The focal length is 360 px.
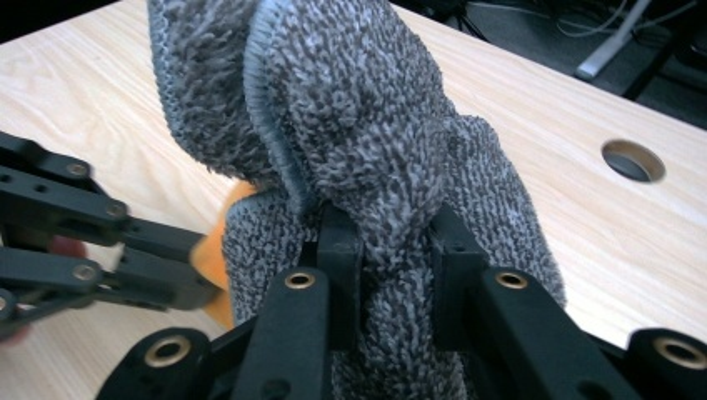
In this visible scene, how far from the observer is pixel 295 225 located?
0.294ft

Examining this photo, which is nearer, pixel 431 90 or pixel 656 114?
pixel 431 90

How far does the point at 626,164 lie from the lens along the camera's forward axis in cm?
31.1

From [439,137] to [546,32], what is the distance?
1.943m

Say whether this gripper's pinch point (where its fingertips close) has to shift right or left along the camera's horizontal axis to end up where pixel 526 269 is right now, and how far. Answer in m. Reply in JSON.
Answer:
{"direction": "right", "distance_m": 0.035}

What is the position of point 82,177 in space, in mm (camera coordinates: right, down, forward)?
(-107, -9, 143)

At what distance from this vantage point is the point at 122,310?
0.695ft

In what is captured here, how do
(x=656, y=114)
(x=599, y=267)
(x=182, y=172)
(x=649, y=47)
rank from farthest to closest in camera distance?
(x=649, y=47)
(x=656, y=114)
(x=182, y=172)
(x=599, y=267)

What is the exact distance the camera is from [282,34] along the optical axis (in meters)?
0.071

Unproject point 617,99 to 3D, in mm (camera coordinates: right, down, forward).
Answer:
(263, -100, 357)

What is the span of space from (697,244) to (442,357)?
288mm

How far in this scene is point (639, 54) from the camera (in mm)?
1589

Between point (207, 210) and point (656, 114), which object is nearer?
point (207, 210)

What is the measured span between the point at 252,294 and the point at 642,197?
31.7 centimetres

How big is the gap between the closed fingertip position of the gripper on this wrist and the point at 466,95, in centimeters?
27.7

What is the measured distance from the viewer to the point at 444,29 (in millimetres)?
423

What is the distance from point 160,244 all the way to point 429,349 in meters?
0.113

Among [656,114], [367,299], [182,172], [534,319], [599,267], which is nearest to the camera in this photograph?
[534,319]

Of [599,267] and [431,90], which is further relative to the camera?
[599,267]

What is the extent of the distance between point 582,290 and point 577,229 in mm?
49

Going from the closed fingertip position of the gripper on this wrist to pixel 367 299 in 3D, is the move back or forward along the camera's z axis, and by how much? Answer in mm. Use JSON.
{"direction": "back", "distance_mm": 32}

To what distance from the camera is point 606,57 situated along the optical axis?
1504 millimetres

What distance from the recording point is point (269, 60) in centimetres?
7.2

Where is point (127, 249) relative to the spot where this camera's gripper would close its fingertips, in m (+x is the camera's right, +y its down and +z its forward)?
(-0.092, 0.012, 0.020)

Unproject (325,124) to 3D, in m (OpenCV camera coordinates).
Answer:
(-0.005, -0.015, 0.074)

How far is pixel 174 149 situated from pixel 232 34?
246 millimetres

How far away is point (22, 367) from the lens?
192mm
